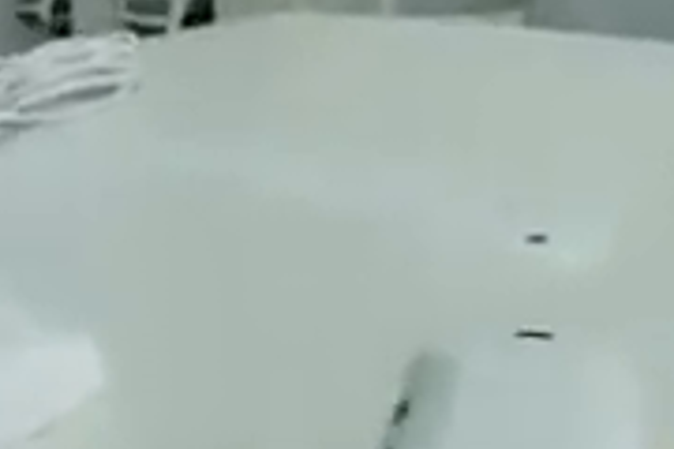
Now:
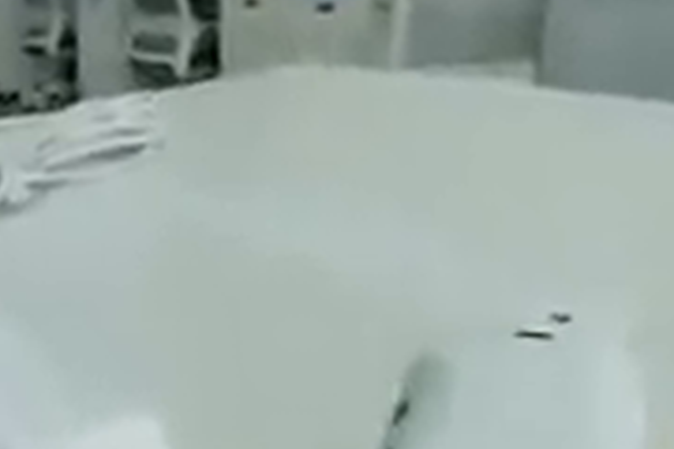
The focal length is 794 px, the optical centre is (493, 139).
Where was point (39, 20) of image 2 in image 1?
out of view
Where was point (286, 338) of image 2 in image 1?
[251, 266]
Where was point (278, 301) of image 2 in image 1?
[246, 230]
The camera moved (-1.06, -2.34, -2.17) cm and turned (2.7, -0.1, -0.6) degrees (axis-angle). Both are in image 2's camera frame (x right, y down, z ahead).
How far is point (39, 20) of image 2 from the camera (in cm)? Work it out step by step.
In image 1: out of view, so can't triangulate
Depth by eye ≈ 393.7 cm
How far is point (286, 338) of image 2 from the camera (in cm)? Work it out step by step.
In image 1: (251, 266)
Lens distortion: too large to triangulate
Depth by eye ≈ 36.9 cm
